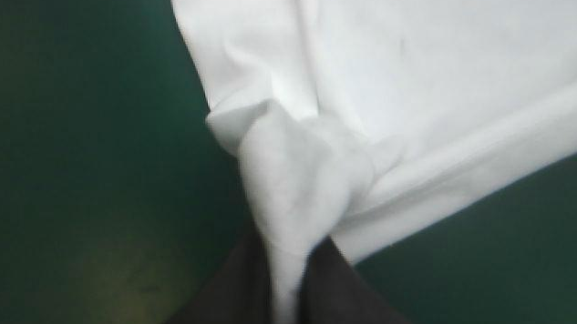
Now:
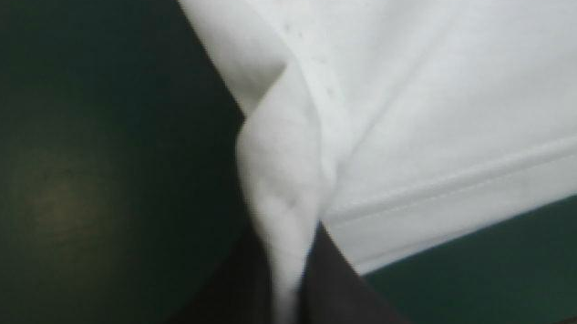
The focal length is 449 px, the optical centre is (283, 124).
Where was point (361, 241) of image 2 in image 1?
out of view
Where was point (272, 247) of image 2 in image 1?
on the gripper
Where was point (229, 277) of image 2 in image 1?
on the gripper
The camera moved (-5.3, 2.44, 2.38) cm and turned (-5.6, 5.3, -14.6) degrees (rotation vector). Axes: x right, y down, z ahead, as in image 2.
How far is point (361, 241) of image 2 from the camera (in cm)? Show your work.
Same point in image 1: out of view, so can't triangulate
Estimated depth: about 17.1 cm
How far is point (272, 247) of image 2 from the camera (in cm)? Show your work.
Same point in image 1: it moves with the camera, so can't triangulate
Estimated depth: about 9.4 cm
